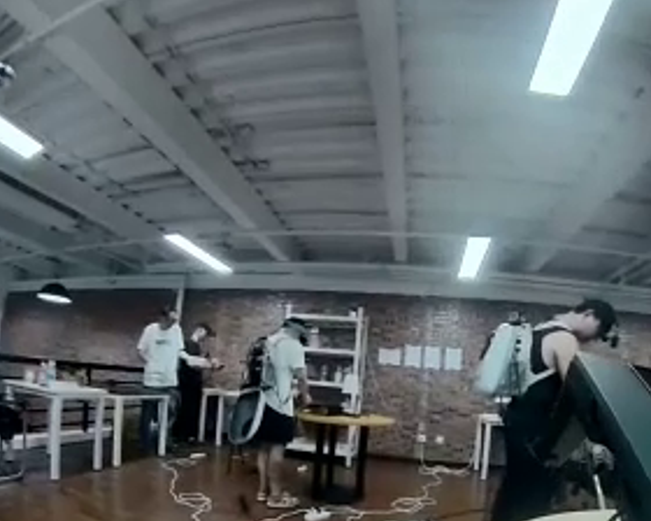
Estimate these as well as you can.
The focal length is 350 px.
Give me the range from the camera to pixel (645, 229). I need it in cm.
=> 307.5
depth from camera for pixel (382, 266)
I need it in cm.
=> 462.1
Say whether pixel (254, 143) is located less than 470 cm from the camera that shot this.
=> Yes.
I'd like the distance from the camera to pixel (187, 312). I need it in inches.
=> 208.7
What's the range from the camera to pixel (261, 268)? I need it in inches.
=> 201.5
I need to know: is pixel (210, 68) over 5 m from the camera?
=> No.
